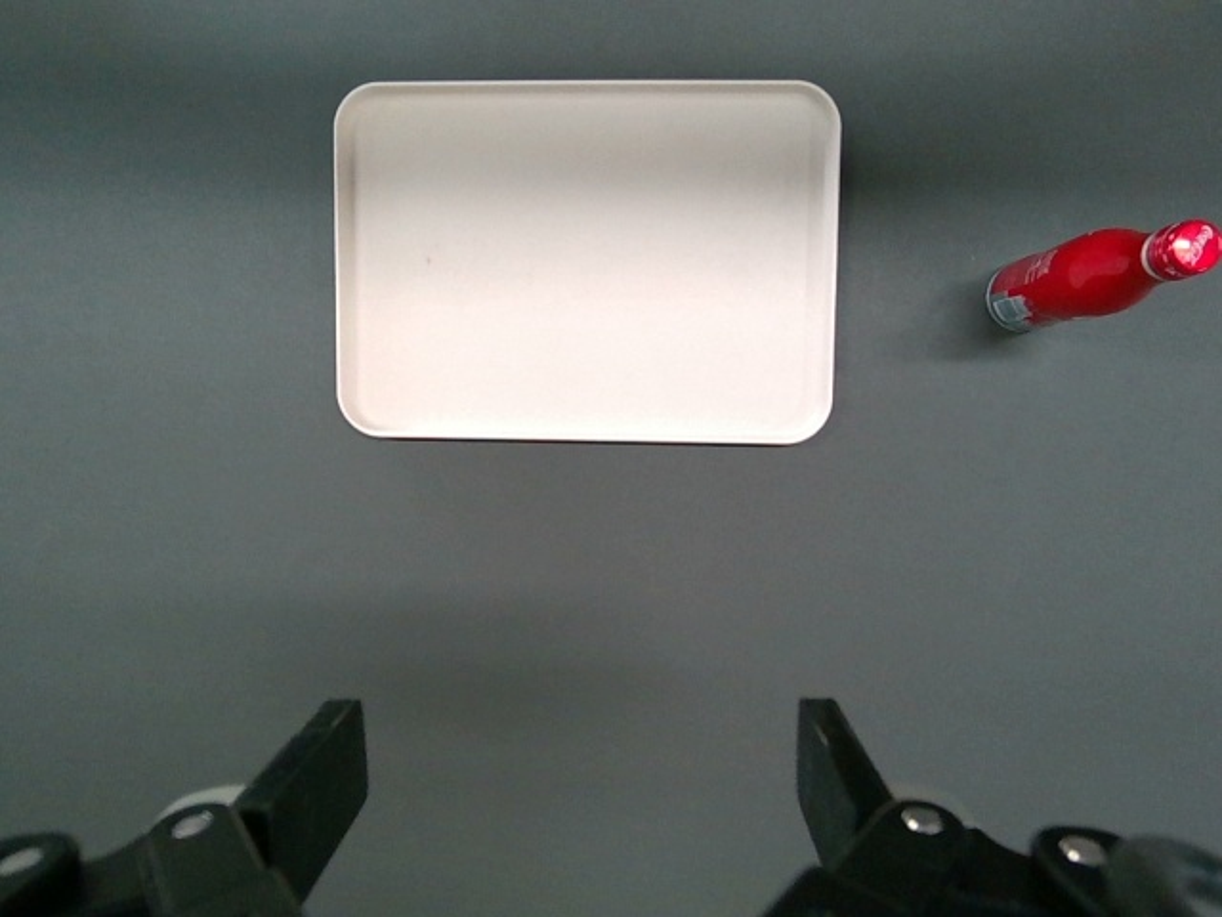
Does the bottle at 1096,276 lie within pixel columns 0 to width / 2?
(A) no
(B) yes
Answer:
A
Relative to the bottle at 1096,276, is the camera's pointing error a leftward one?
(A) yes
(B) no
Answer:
A
